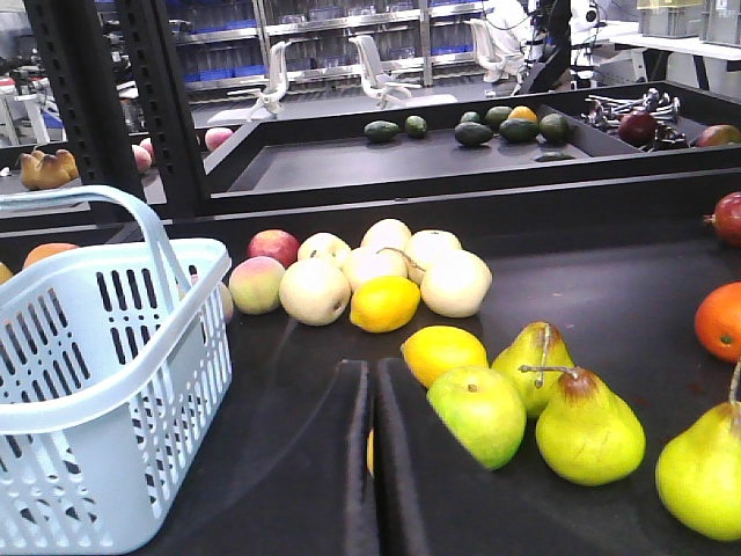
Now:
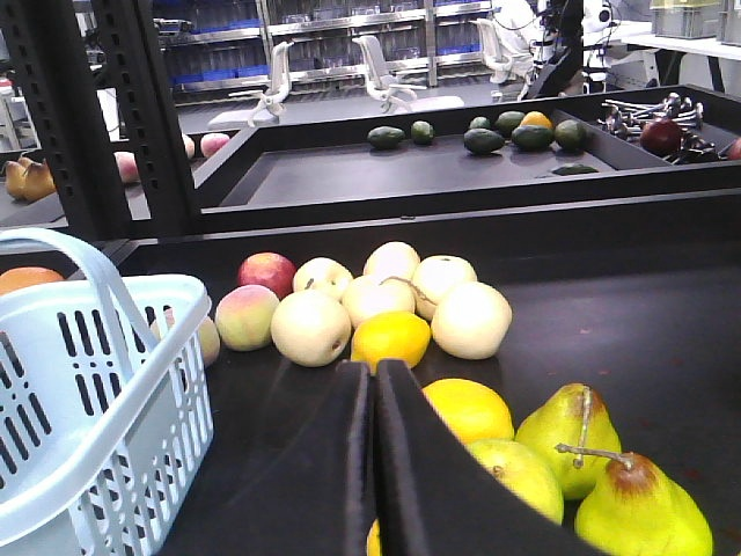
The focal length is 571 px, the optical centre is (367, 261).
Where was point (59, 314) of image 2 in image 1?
[98, 273]
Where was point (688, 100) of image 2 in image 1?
[666, 95]
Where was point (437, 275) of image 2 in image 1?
[426, 245]
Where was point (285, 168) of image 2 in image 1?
[285, 160]
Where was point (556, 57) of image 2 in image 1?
[545, 56]
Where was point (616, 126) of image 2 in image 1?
[597, 120]
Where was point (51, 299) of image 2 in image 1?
[91, 260]
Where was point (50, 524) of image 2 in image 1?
[115, 413]
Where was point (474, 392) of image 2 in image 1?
[455, 335]
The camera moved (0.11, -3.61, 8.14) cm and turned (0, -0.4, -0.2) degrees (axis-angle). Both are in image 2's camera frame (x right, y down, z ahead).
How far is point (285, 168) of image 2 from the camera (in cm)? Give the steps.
Match in image 1: (285, 160)
Lens distortion: small
Without the rotation = (285, 160) rotated by (0, 0.4, 0.2) degrees = (289, 160)
Disparity in y = 160 - 168 = -8 px, too small to triangulate
Depth ≈ 143.3 cm
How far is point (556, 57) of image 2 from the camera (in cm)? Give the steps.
Match in image 1: (545, 56)
Lens distortion: small
Without the rotation = (545, 56) rotated by (0, 0.4, 0.2) degrees = (550, 56)
Disparity in x = 550 - 556 = -6 px, too small to triangulate
Depth ≈ 248.6 cm
